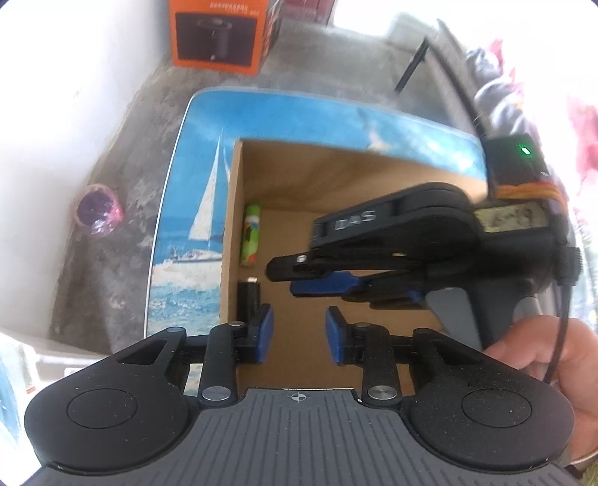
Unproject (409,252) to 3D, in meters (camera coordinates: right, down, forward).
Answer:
(0.046, 0.002, 0.112)

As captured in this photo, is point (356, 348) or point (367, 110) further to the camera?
point (367, 110)

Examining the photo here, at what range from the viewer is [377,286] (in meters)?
0.174

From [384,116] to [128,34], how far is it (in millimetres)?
945

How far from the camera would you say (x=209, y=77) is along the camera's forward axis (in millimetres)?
1015

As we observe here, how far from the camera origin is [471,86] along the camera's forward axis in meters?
0.635

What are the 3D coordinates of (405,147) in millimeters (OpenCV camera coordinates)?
(169, -159, 407)

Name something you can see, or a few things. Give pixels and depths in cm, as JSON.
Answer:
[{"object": "orange carton", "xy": [216, 33], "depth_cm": 85.8}, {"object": "cardboard box", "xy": [232, 224], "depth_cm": 18.2}, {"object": "green printed tube", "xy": [251, 239], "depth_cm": 27.9}, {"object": "pink-rimmed pot", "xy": [97, 215], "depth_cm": 65.0}]

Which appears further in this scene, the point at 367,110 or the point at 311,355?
the point at 367,110

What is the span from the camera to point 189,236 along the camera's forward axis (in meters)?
0.285

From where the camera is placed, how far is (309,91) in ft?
3.557

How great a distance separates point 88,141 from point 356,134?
0.830 m

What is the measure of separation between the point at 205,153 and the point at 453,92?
0.924m

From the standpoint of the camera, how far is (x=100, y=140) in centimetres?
73.7

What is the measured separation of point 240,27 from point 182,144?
0.886 metres

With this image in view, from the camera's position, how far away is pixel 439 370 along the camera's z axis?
66mm

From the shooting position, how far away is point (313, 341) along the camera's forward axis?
266 mm

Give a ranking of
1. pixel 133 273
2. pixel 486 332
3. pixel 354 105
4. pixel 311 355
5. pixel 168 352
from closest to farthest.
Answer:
1. pixel 168 352
2. pixel 486 332
3. pixel 311 355
4. pixel 354 105
5. pixel 133 273
